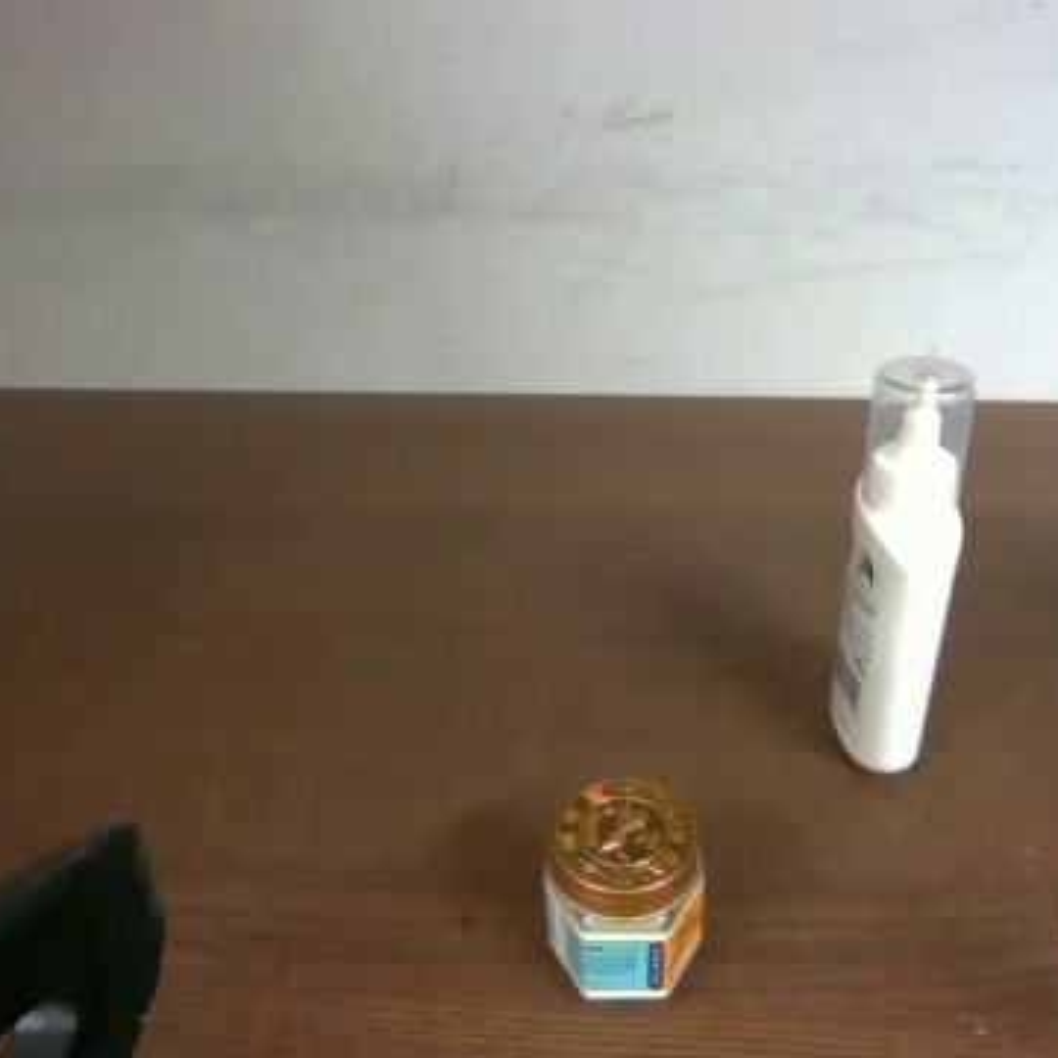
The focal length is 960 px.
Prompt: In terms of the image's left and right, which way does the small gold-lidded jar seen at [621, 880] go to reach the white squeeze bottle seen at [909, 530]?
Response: right

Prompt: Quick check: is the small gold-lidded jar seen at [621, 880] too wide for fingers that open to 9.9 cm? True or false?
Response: false

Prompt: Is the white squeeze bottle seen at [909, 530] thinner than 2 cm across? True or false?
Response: false

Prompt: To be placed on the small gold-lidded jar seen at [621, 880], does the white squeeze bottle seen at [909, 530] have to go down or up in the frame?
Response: down

